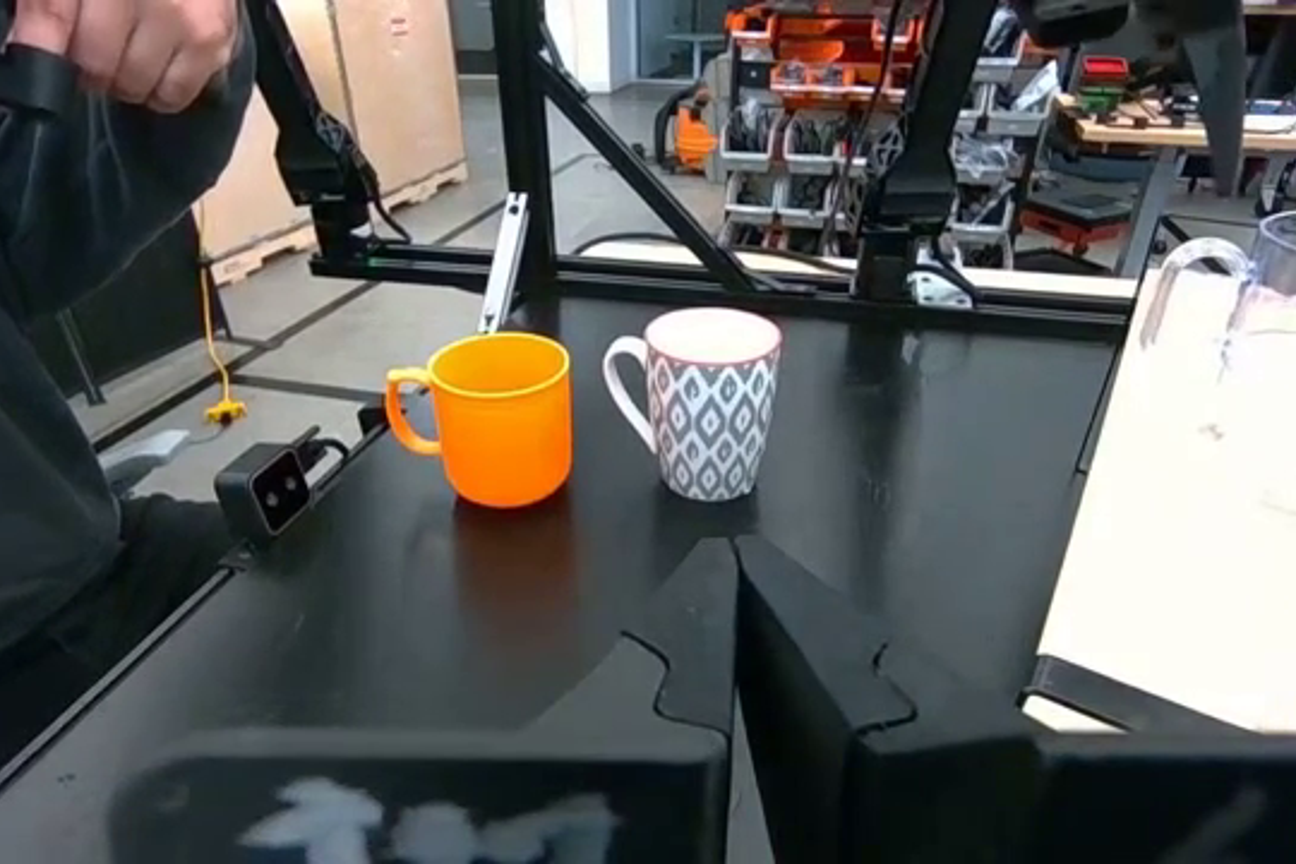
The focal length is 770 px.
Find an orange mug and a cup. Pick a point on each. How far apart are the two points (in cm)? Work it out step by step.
Orange mug: pixel (514, 428), depth ≈ 45.1 cm
Cup: pixel (706, 351), depth ≈ 45.2 cm
Gap across the image ≈ 12.1 cm
Depth gap = 45.2 − 45.1 = 0.1 cm
Total distance = √(gap across the image² + depth gap²) = √(12.1² + 0.1²) = 12.1 cm
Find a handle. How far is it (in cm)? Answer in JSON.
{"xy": [627, 346], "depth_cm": 48.3}
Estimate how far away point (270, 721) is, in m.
0.355
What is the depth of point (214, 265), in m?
3.050
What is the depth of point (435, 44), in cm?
362.1
